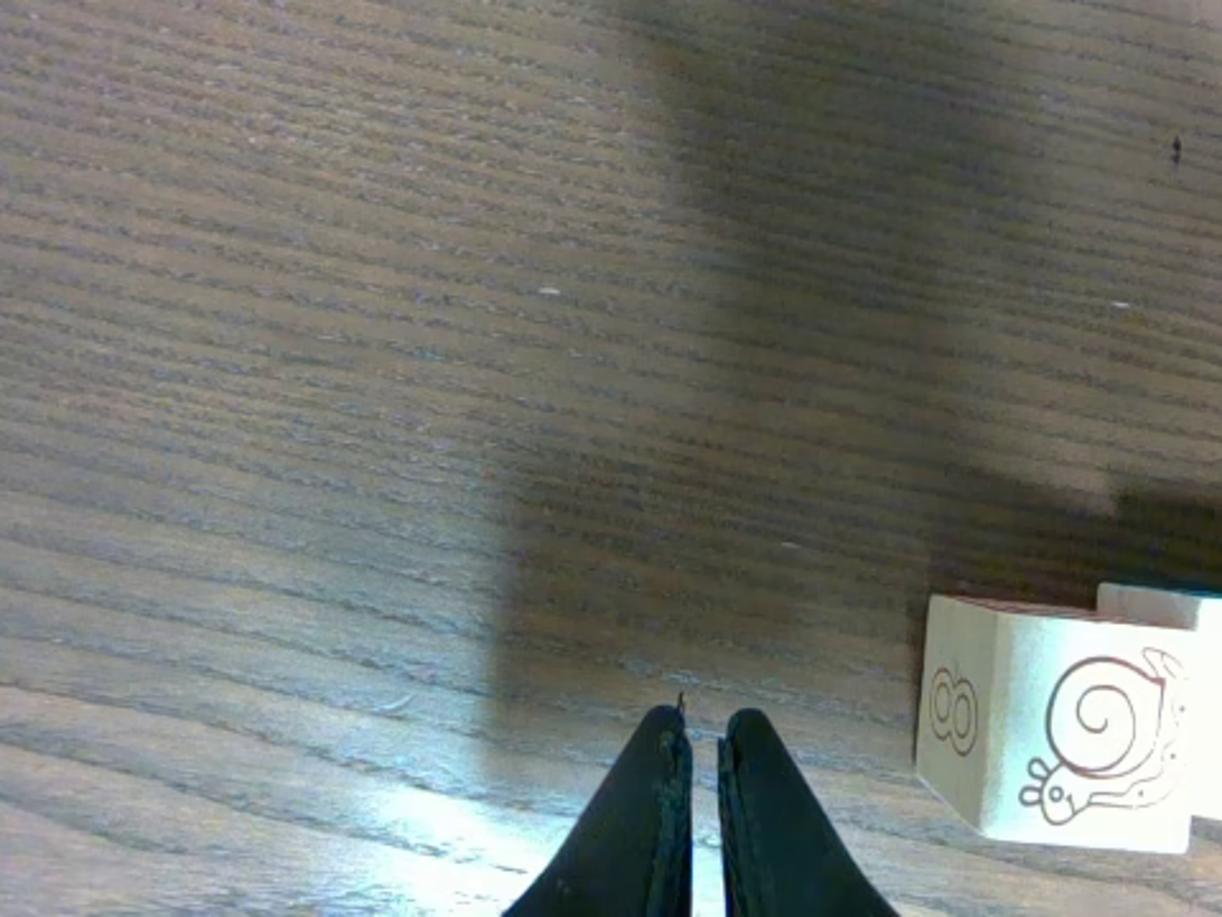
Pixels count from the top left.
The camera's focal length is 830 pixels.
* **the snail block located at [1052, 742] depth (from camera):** 11.2 centimeters.
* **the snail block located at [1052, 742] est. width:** 3.8 centimeters.
